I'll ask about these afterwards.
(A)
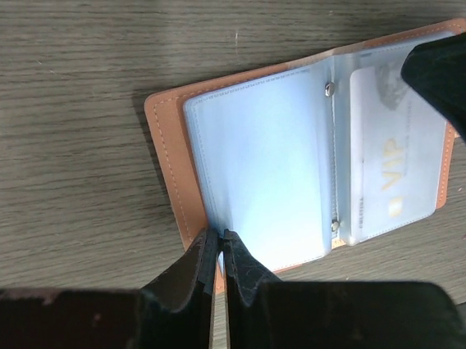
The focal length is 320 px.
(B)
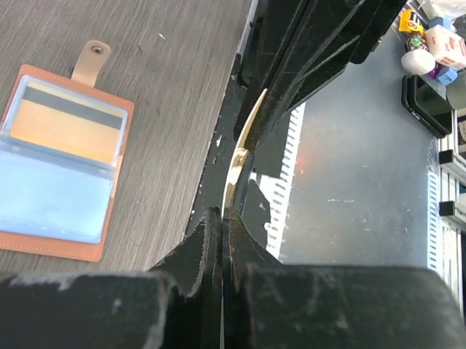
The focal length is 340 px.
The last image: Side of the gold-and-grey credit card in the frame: left.
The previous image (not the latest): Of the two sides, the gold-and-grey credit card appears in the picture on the right.
